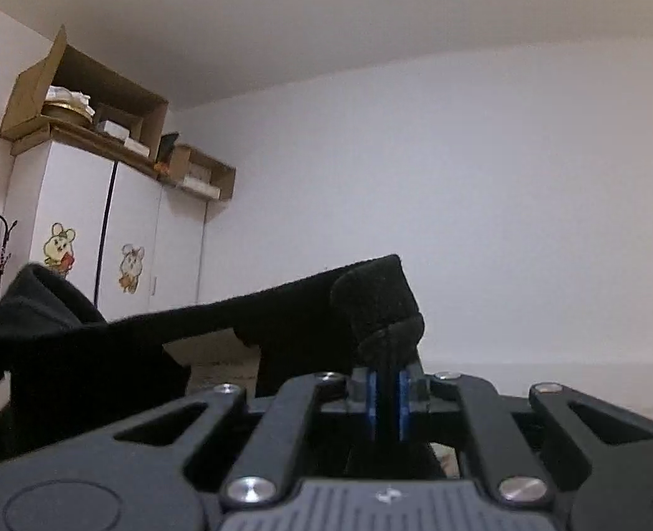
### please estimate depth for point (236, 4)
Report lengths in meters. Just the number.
1.99

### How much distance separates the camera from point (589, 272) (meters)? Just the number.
1.68

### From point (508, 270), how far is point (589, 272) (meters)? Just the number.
0.35

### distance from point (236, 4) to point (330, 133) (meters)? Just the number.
0.87

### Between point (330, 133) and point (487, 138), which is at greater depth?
point (330, 133)

